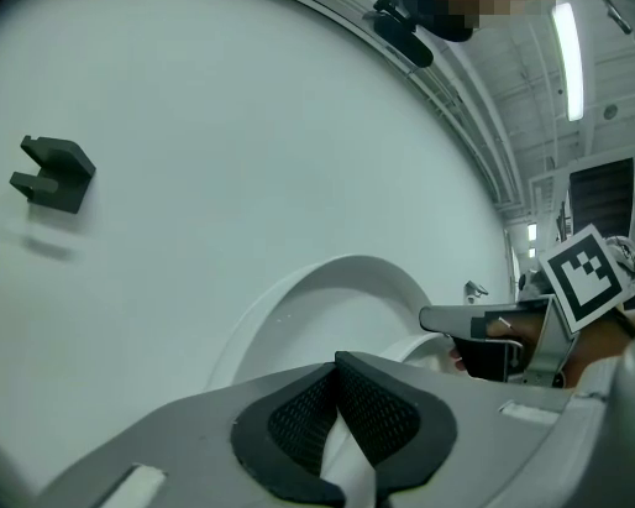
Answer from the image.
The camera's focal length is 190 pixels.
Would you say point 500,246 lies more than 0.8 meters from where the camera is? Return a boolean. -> True
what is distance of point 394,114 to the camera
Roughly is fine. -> About 0.76 meters.
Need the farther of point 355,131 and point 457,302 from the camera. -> Probably point 457,302.
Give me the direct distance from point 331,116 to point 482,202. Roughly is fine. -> About 2.00 meters, straight-line.
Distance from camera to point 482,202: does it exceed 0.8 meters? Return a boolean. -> True
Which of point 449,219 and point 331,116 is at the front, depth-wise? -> It looks like point 331,116 is nearer.
